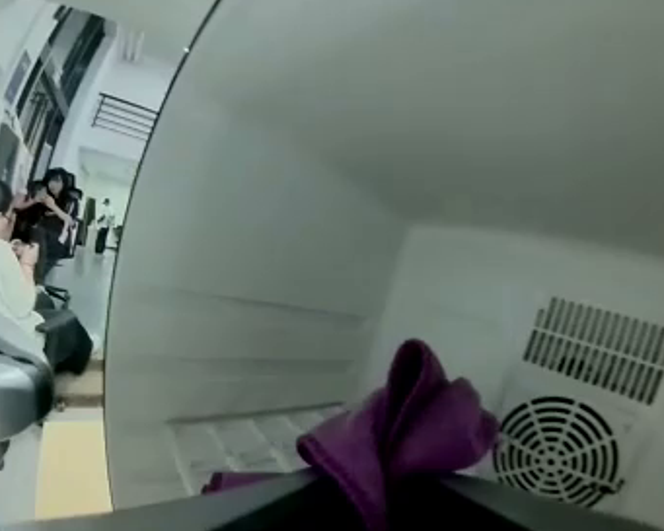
The purple cloth at (x=407, y=415) appears at a camera distance of 86 mm.
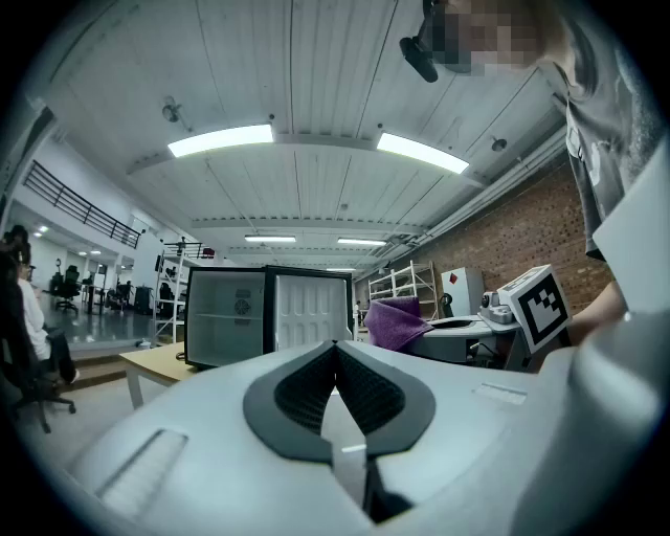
The white cabinet at (x=461, y=291) appears at a camera distance of 2215 mm.
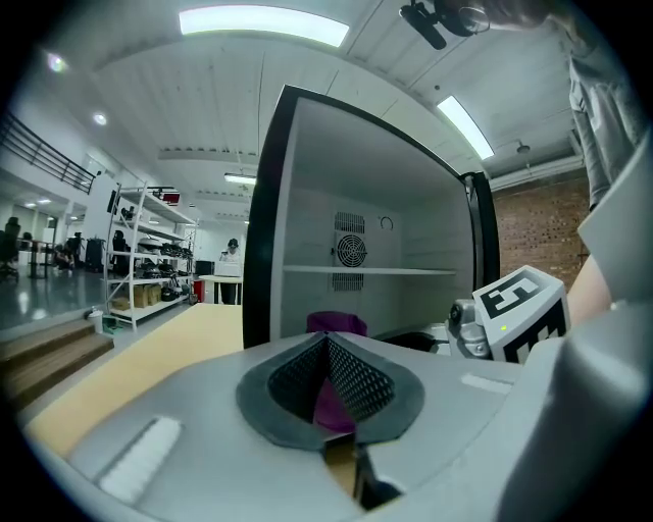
Point (x=200, y=238) appears at a camera distance of 3708 mm.
